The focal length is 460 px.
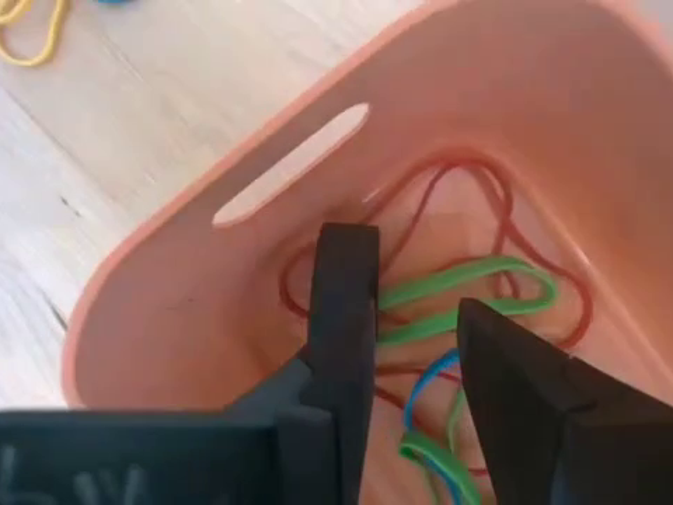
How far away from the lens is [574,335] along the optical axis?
15.3 centimetres

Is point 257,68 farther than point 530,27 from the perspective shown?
Yes

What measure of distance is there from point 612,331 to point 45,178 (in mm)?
226

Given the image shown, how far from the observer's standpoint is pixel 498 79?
0.386 ft

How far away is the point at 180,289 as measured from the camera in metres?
0.134

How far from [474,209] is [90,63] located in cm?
16.2

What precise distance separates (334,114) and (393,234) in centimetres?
7.0

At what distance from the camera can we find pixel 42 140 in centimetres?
19.4

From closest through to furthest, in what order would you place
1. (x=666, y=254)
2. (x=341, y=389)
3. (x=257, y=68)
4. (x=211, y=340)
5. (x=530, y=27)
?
(x=341, y=389) < (x=530, y=27) < (x=666, y=254) < (x=211, y=340) < (x=257, y=68)

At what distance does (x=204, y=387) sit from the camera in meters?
0.142

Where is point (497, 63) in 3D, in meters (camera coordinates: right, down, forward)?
(0.040, -0.047, 0.110)

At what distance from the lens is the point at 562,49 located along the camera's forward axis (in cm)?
9.5

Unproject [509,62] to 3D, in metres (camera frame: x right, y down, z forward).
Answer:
(0.043, -0.047, 0.109)

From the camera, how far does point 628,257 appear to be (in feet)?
0.448

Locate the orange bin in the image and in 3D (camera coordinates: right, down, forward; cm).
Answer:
(593,126), at (6.3, -3.1, 10.7)

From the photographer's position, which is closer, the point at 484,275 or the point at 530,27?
the point at 530,27

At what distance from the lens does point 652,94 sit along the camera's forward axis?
8.5 centimetres

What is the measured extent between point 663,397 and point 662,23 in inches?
5.04
